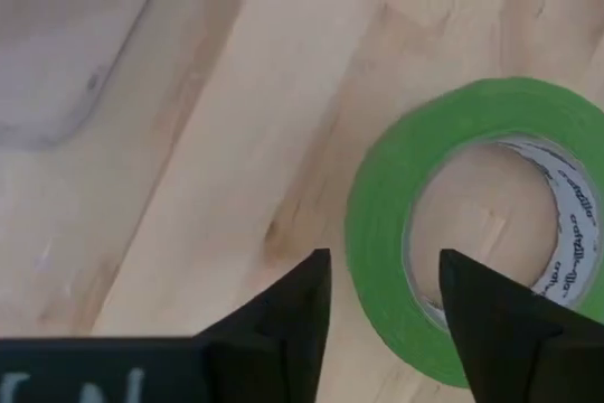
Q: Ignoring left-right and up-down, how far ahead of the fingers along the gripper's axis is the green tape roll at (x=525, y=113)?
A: To be level with the green tape roll at (x=525, y=113), the gripper must still advance 1.7 inches.
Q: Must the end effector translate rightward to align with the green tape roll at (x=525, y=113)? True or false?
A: true
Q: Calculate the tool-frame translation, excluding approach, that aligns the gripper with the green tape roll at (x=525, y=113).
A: To center the green tape roll at (x=525, y=113) on the tool axis, the gripper moves 2.1 inches to the right and 1.6 inches up.
